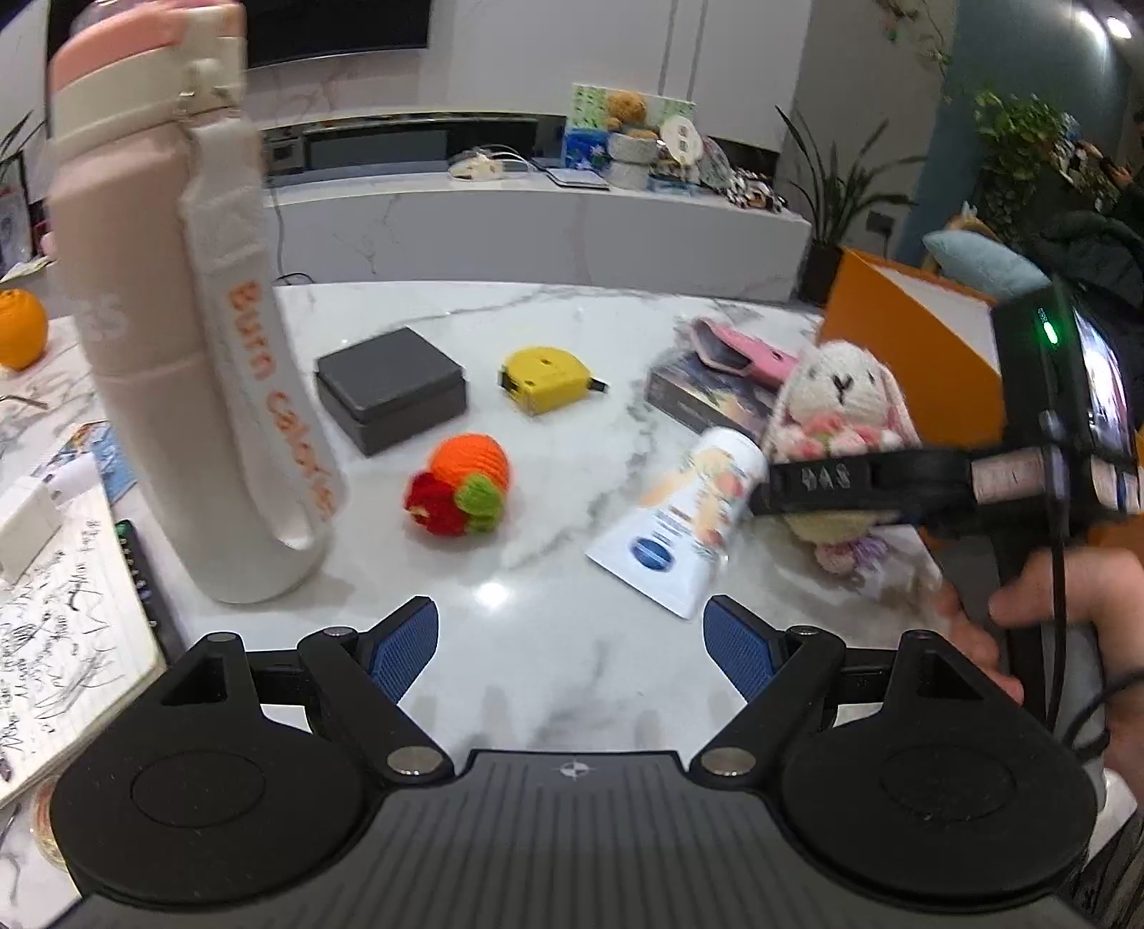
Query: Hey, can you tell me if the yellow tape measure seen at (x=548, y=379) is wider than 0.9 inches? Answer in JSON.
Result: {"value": true}
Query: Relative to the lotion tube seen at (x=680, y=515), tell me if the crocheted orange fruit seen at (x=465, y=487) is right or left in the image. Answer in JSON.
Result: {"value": "left"}
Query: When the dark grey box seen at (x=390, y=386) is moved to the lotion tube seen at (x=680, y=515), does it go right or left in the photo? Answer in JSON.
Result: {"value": "right"}
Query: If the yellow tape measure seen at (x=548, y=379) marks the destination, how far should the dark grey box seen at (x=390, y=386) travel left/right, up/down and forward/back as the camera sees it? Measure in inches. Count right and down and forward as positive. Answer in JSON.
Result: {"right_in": 3.3, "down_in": -0.4, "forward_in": 1.8}
